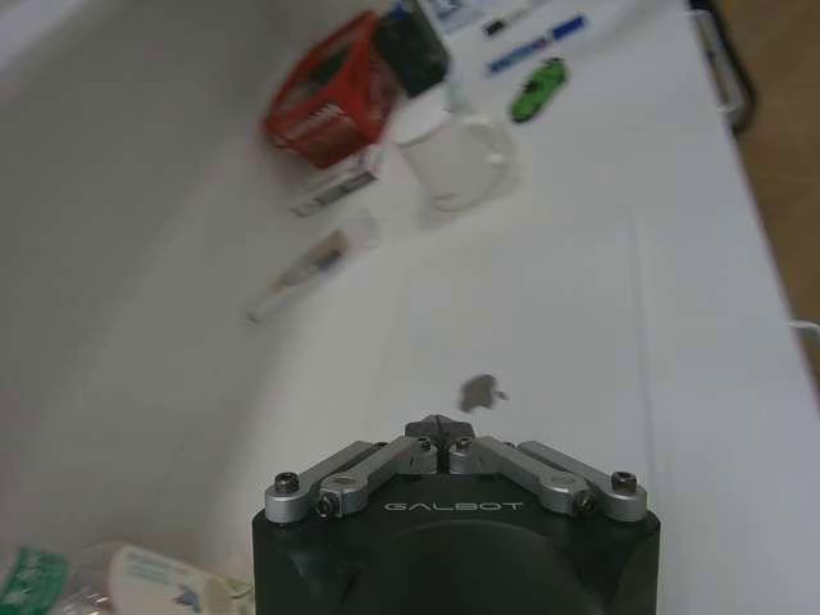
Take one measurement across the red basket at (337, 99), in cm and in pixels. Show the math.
Real size: about 20.6 cm
Edge pixels: (275, 144), (386, 65)
Size in pixels = sqrt((386 - 275)^2 + (144 - 65)^2) = 136 px
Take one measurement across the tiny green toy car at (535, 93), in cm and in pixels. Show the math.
Real size: about 9.5 cm
Edge pixels: (513, 121), (563, 61)
Size in pixels = sqrt((563 - 513)^2 + (121 - 61)^2) = 78 px
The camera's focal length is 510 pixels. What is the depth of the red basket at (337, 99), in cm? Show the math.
Distance = focal length * real size / size in pixels = 510 * 20.6 / 136 = 77.2 cm
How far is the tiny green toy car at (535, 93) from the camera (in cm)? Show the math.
Distance = focal length * real size / size in pixels = 510 * 9.5 / 78 = 62.1 cm
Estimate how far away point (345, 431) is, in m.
0.443
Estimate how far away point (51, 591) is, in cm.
26.5
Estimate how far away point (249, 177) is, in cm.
72.0
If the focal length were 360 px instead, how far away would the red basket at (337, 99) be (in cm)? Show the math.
Distance = focal length * real size / size in pixels = 360 * 20.6 / 136 = 54.5 cm
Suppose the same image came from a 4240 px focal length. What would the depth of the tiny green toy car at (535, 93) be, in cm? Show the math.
Distance = focal length * real size / size in pixels = 4240 * 9.5 / 78 = 516.4 cm
